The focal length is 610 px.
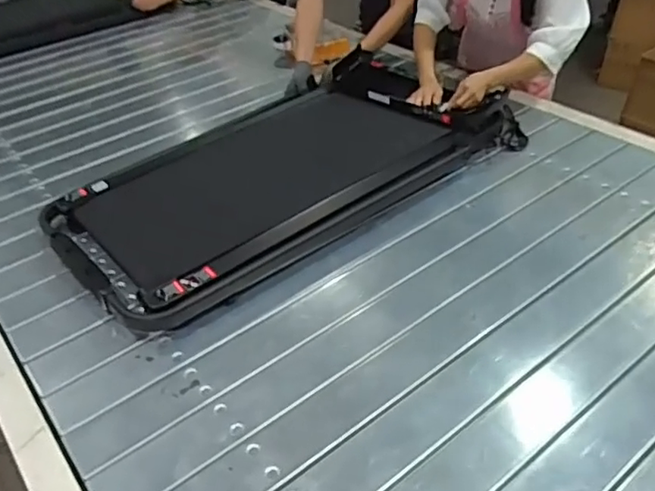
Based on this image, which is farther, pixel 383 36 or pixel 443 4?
pixel 383 36

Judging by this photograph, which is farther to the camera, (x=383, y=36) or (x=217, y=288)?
(x=383, y=36)

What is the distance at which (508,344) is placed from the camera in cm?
109.4

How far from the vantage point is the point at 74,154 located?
1.695 metres

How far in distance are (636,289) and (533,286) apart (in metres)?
0.203

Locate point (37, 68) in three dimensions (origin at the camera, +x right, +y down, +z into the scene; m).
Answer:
(-1.082, -0.661, 2.212)

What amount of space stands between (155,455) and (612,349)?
0.802 m

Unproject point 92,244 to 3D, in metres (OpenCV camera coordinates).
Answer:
(-0.530, -0.002, 1.339)

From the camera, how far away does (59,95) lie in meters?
2.061

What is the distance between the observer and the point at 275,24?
2.519 metres

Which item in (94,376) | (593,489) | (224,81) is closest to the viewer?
(593,489)

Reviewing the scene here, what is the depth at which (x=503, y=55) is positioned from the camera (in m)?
1.762

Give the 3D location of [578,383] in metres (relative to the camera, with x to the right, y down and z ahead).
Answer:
(0.420, 0.231, 1.037)

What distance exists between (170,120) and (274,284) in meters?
0.884

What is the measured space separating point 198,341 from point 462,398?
48.1cm

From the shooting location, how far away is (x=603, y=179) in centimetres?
152.7

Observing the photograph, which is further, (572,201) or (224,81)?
(224,81)

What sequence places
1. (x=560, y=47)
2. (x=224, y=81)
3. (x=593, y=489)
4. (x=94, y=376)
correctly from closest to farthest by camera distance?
(x=593, y=489)
(x=94, y=376)
(x=560, y=47)
(x=224, y=81)

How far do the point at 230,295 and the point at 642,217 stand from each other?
939 mm

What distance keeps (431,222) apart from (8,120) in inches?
52.98

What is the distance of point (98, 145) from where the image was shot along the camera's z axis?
5.747ft

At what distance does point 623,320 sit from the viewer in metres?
1.150

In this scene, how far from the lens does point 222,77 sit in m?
2.260
